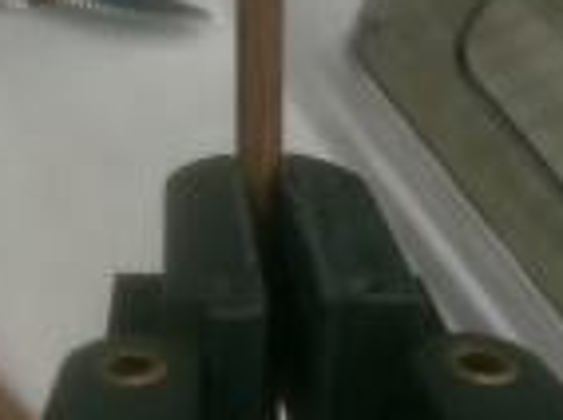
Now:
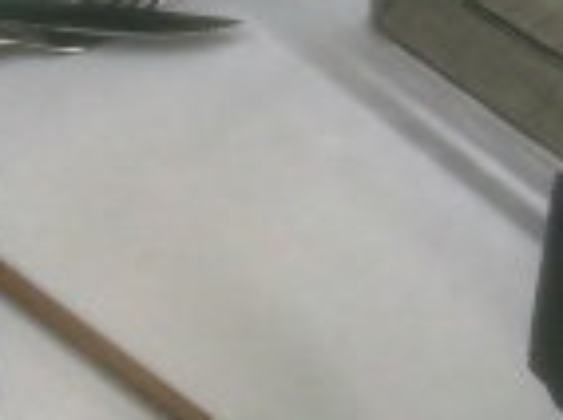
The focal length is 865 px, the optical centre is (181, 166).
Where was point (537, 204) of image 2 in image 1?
[478, 301]
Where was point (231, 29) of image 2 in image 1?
[198, 21]
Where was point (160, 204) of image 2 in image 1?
[83, 221]
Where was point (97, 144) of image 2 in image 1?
[23, 131]
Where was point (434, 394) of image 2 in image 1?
out of view
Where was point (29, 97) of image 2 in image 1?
out of view
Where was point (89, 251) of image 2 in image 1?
out of view
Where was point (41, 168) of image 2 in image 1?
out of view
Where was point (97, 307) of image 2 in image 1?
out of view
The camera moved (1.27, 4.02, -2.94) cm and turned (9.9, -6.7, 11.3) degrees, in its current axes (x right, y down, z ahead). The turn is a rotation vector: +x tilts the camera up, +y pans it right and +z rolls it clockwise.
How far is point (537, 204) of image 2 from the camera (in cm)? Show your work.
In image 1: (478, 301)
Lens distortion: small
With the camera's turn undone = (478, 301) rotated by (-9.9, 6.7, -11.3) degrees = (649, 392)
Shift in y = 392 - 204 = 188 px
Pixels from centre = 392 - 166 = 226 px
Depth = (focal length * move down - pixels from centre * move ahead) / shift = (865 * 4.02 - 226 * (-2.94)) / 188 = (3477.3 - (-664.44)) / 188 = 4141.74 / 188 = 22.0 cm
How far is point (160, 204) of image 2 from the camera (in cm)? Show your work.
In image 1: (83, 221)
Lens distortion: small
With the camera's turn undone = (83, 221) rotated by (-9.9, 6.7, -11.3) degrees = (211, 381)
Shift in y = 381 - 204 = 177 px
Pixels from centre = 381 - 166 = 215 px
Depth = (focal length * move down - pixels from centre * move ahead) / shift = (865 * 4.02 - 215 * (-2.94)) / 177 = (3477.3 - (-632.1)) / 177 = 4109.4 / 177 = 23.2 cm
